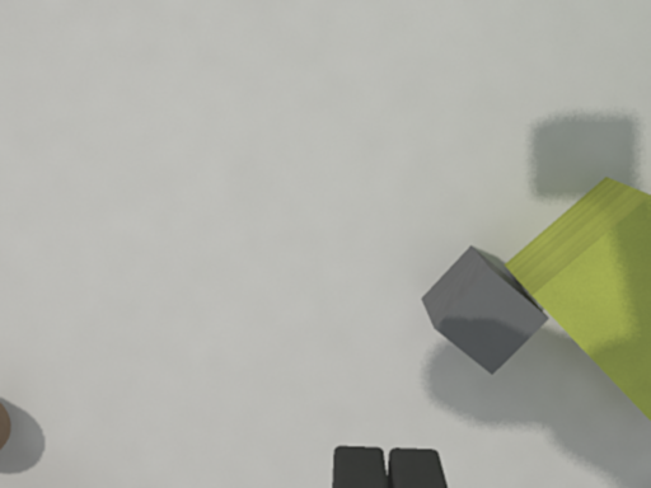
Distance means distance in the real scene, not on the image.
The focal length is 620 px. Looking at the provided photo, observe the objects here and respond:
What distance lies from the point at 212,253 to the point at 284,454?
0.323ft

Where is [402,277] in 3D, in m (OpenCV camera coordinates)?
(0.032, 0.014, 0.257)

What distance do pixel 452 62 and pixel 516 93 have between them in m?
0.028

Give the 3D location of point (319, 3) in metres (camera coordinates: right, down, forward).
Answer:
(-0.002, -0.088, 0.227)

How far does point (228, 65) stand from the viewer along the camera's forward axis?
233 millimetres

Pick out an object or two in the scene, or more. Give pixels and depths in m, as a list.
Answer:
- block (482, 310): 0.229 m

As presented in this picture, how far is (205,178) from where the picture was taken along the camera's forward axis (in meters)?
0.245

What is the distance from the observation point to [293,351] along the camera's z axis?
266mm

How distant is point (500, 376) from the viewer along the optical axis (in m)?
0.271

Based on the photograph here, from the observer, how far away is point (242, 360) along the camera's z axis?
0.876 feet

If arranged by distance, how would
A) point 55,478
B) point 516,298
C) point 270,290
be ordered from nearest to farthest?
point 516,298 → point 270,290 → point 55,478

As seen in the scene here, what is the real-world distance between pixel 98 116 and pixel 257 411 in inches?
5.49

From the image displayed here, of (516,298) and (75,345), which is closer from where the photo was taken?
(516,298)

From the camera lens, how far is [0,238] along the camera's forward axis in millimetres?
250

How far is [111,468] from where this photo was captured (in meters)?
0.282

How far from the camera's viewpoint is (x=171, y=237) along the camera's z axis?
0.251 meters

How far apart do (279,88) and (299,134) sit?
0.73 inches

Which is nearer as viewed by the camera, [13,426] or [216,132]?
[216,132]
